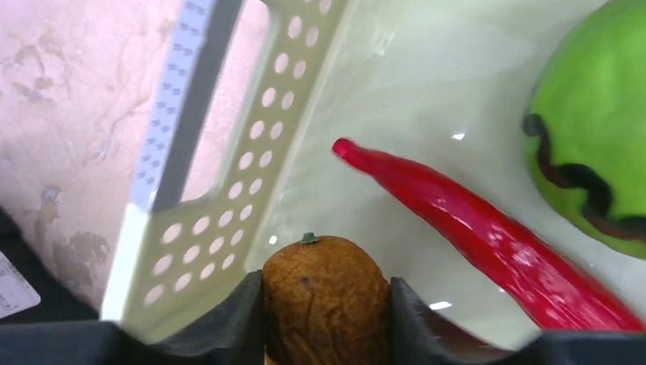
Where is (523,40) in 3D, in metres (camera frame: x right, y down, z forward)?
(0.083, -0.058, 0.154)

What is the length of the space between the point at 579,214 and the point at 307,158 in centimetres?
12.3

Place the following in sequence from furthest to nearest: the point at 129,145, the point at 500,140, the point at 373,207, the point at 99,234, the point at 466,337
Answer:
1. the point at 99,234
2. the point at 129,145
3. the point at 373,207
4. the point at 500,140
5. the point at 466,337

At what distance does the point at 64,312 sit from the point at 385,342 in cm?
25.3

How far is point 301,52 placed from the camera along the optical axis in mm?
160

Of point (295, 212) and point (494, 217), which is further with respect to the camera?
point (295, 212)

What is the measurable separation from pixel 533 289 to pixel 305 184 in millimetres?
114

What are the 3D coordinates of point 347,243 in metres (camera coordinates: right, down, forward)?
(0.008, 0.021, 0.127)

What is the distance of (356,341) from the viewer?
108 millimetres

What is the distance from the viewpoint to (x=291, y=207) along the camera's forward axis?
204 millimetres

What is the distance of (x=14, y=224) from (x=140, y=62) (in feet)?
0.571

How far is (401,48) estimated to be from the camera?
0.567 ft

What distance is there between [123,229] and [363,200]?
0.105m

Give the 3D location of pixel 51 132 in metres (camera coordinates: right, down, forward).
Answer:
(-0.189, -0.035, 0.269)

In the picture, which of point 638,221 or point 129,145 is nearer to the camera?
point 638,221

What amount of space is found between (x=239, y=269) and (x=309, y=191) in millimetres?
59

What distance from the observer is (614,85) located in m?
0.090

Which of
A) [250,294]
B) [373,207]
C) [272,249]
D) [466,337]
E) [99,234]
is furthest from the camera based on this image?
[99,234]

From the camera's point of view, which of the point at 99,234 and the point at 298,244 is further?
the point at 99,234

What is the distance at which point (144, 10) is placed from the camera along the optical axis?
0.227m

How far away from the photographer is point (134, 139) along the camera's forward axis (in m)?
0.242

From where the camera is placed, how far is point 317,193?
197mm

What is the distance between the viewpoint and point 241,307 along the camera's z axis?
0.100m
